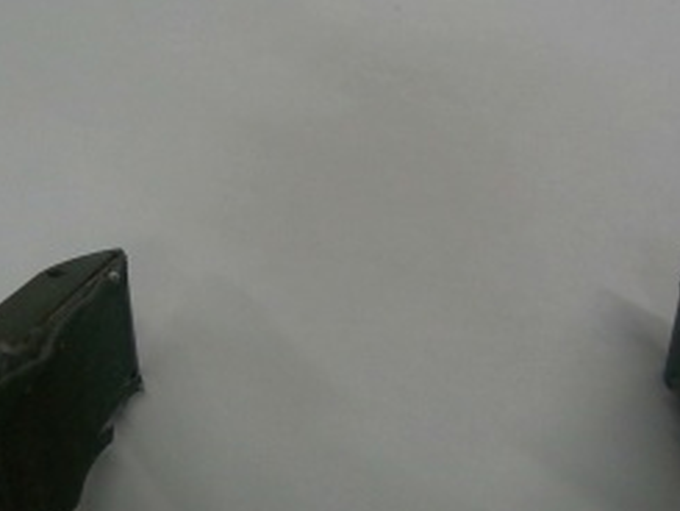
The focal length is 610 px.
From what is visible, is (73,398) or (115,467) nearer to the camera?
(73,398)

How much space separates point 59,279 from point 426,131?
7.6cm

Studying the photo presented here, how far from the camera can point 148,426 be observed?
4.10 inches

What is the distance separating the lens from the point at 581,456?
0.101 m

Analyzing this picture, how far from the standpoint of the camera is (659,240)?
115 mm

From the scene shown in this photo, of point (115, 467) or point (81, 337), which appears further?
point (115, 467)

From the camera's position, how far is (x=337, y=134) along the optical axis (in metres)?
0.125

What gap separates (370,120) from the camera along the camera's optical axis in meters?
0.126

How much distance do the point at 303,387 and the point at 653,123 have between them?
88mm

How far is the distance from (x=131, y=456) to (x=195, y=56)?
84 mm

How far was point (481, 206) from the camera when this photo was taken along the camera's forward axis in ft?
0.389

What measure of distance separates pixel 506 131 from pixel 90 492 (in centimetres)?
10.2

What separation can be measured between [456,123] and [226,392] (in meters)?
0.071

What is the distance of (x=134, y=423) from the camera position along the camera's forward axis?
0.337 ft

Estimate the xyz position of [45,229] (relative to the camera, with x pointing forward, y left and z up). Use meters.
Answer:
(0.118, 0.057, 0.005)

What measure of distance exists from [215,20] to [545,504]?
0.120m

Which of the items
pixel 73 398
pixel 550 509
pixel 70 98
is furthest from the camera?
pixel 70 98

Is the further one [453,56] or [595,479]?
[453,56]

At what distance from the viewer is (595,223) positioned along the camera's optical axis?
11.7 cm

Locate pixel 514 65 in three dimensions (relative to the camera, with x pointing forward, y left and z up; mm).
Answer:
(130, -38, 42)

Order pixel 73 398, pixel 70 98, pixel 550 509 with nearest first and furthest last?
1. pixel 73 398
2. pixel 550 509
3. pixel 70 98

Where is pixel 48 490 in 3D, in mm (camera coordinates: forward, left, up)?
(69, 33, -27)

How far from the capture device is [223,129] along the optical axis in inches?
4.97
